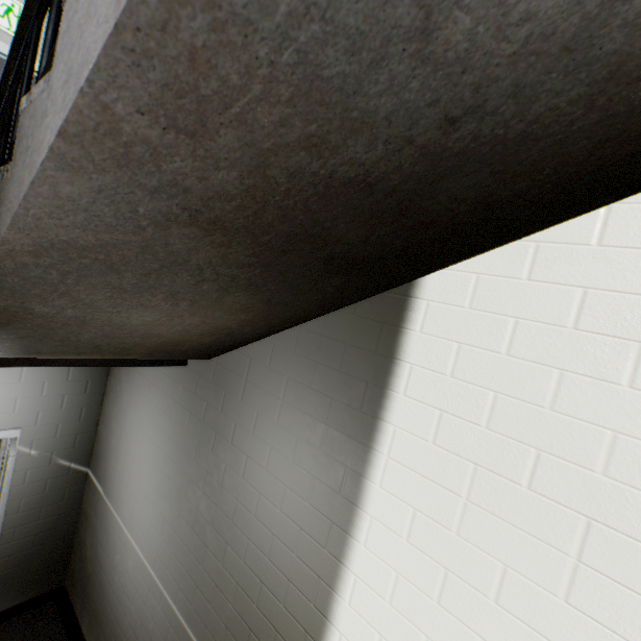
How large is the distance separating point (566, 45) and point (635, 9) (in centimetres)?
10

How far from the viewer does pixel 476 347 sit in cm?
153

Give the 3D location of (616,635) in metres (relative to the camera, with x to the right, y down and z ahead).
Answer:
(1.02, 1.09, 1.16)

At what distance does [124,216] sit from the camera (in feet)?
2.83

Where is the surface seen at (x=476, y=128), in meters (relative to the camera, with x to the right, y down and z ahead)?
(0.37, -0.45, 0.78)

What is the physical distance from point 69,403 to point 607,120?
15.9 feet

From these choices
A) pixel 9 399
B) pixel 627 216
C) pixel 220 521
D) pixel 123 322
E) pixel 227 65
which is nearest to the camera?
pixel 227 65

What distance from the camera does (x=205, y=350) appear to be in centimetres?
247

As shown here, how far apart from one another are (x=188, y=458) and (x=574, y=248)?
9.83ft

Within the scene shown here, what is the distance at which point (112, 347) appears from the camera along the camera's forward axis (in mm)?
1978

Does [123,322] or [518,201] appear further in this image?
[123,322]

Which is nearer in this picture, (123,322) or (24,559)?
(123,322)

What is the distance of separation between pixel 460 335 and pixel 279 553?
1764 mm

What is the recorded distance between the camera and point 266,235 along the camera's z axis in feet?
3.50

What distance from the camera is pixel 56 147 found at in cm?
64

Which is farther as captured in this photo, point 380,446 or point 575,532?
point 380,446

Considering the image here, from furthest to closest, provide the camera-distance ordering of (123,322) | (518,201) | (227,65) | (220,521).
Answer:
(220,521), (123,322), (518,201), (227,65)

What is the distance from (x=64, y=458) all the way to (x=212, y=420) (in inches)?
99.5

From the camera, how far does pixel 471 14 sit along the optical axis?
1.75 ft

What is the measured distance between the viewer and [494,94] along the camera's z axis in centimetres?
69

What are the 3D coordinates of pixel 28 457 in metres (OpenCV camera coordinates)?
(-3.15, 1.47, 3.61)

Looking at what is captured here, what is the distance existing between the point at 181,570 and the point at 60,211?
120 inches

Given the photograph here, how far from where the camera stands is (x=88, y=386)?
3.88 meters
